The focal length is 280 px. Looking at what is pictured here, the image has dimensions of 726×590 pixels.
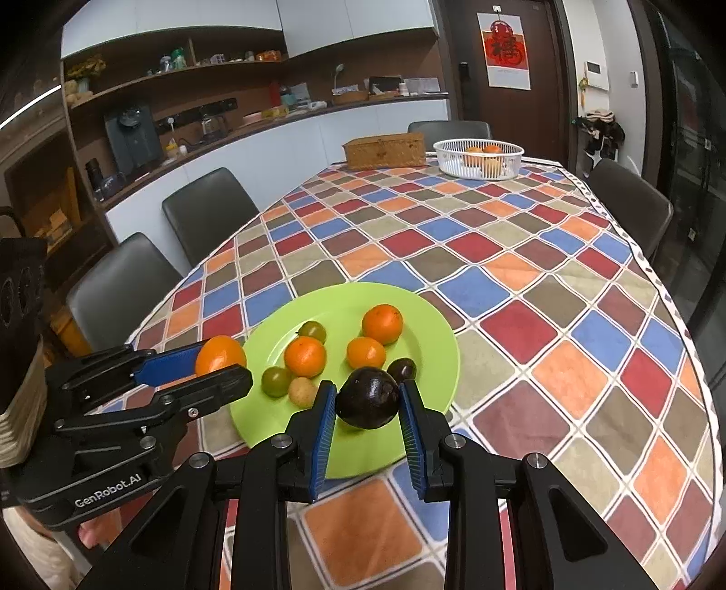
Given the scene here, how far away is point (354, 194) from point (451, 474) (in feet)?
2.214

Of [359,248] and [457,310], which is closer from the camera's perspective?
[457,310]

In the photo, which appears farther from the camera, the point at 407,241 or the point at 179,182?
the point at 179,182

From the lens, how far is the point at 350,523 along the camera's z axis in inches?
6.25

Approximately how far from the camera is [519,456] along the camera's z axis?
0.563 feet

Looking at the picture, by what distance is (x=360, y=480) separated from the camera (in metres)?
0.184

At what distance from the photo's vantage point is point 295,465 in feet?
0.236

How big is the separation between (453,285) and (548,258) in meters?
0.164

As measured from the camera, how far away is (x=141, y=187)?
68.7 centimetres

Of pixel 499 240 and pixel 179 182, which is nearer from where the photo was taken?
pixel 499 240

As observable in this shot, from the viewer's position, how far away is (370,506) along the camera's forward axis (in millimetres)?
168

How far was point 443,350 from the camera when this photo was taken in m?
0.240

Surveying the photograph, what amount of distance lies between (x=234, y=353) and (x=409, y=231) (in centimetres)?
37.9

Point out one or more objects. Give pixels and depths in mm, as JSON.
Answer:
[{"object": "white basket", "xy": [477, 170], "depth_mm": 622}, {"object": "dark avocado", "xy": [369, 398], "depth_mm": 112}, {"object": "small tan fruit", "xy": [303, 391], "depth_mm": 223}, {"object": "small dark fruit", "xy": [402, 368], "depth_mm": 223}, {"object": "woven box", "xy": [384, 152], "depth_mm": 766}]

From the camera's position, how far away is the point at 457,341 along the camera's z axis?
0.267 metres

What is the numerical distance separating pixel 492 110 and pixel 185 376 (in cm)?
237.3

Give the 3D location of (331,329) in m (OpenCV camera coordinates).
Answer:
(-0.039, 0.018, 0.300)

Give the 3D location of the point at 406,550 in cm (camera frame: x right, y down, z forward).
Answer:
(2.7, 16.1, 13.8)
